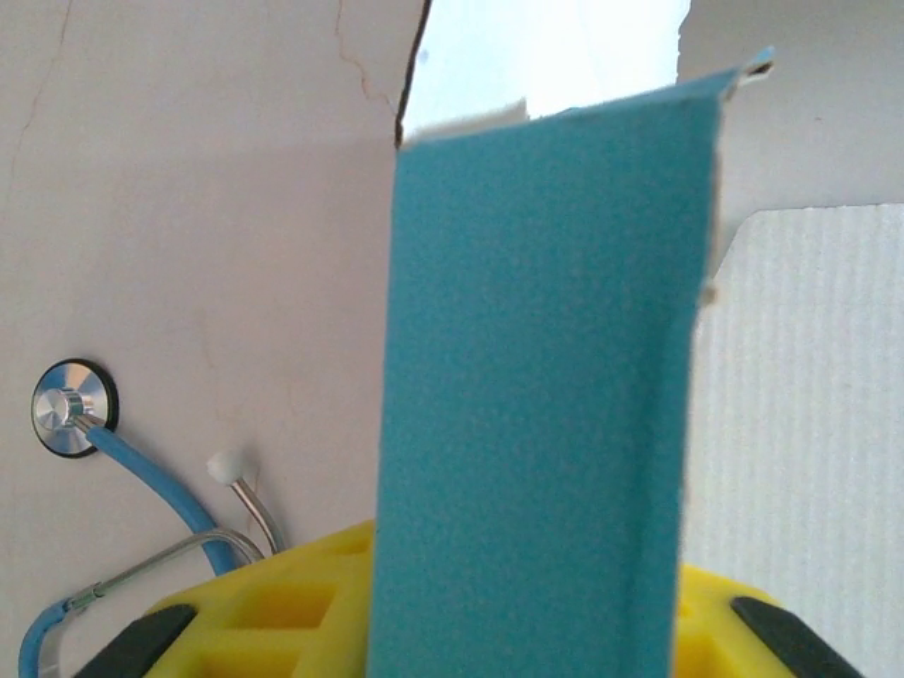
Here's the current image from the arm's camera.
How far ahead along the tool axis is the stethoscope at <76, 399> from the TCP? Roughly 5.6 in
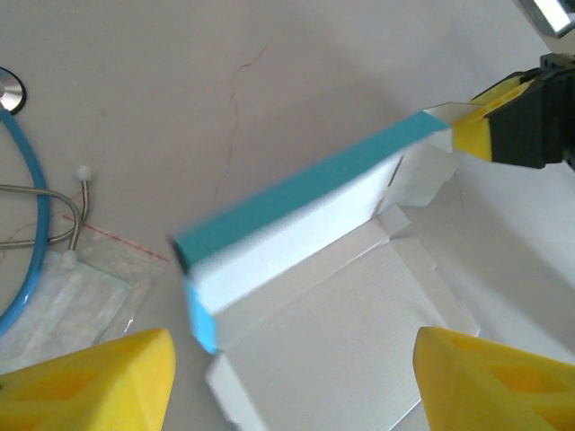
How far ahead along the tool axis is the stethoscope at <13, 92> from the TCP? Roughly 9.1 in
